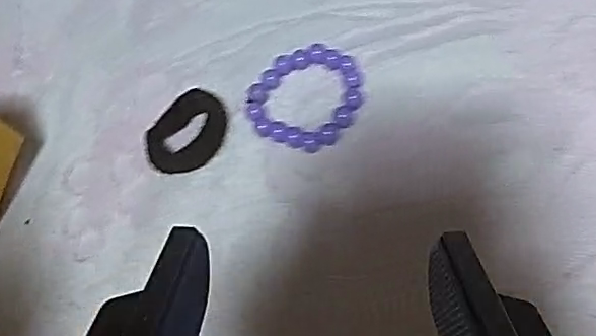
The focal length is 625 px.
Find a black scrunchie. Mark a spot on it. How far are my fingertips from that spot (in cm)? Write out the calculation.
Where the fingertips would meet: at (317, 251), depth ≈ 12.9 cm
Black scrunchie: at (184, 132), depth ≈ 32.0 cm
Ahead = object depth - fingertip depth = 32.0 - 12.9 = 19.1 cm
Right of the fingertips ≈ -6.8 cm
Down from the fingertips ≈ -0.9 cm
Distance = √(ahead² + right² + down²) = √(19.1² + (-6.8)² + (-0.9)²) = 20.3 cm
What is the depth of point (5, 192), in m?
0.356
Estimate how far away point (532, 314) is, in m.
0.088
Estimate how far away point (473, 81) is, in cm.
27.1
